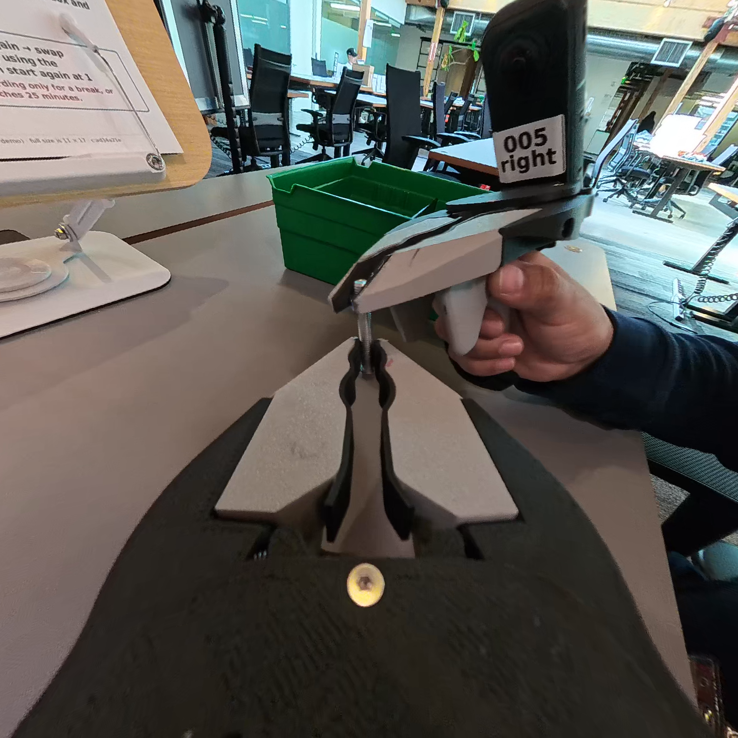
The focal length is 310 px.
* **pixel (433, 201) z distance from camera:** 44.6 cm.
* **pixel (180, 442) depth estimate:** 20.3 cm.
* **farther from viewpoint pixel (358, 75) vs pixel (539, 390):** Pixel (358, 75).
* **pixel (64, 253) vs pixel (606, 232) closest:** Pixel (64, 253).
